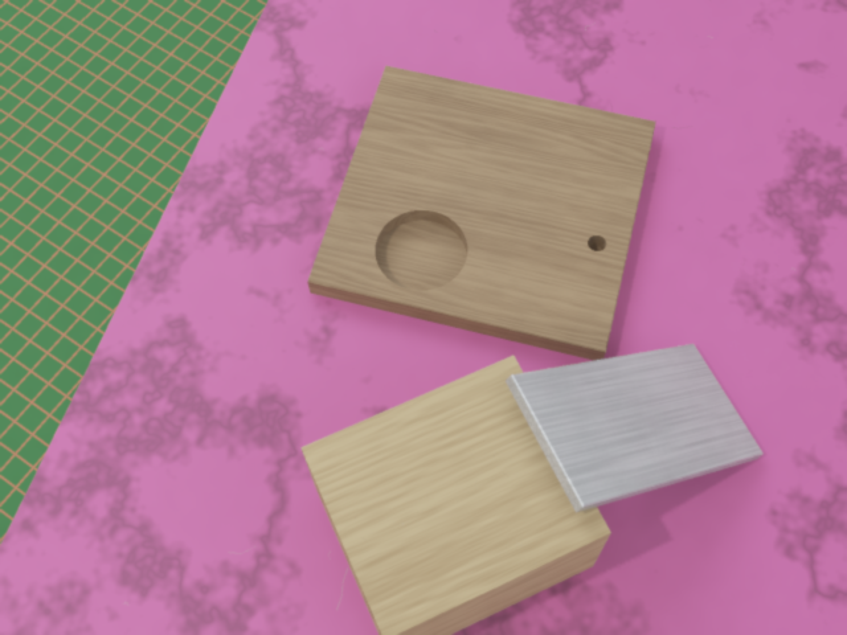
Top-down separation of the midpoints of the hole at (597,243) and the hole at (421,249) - 81 millimetres
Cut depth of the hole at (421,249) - 9 millimetres
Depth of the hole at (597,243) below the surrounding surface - 10 millimetres
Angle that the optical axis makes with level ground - 64°
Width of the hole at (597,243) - 9 millimetres
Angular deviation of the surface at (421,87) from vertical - 90°
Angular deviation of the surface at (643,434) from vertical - 58°
